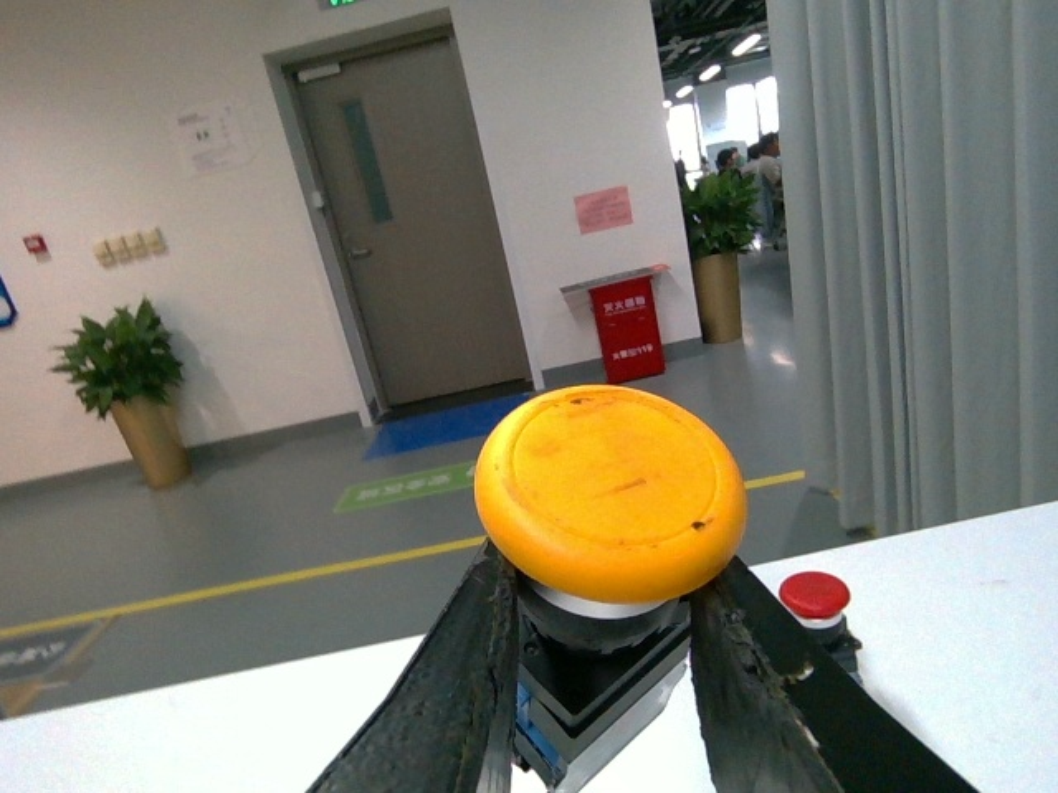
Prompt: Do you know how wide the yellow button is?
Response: Somewhere near 3.6 centimeters.

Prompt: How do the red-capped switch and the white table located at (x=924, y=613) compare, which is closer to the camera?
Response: That would be the red-capped switch.

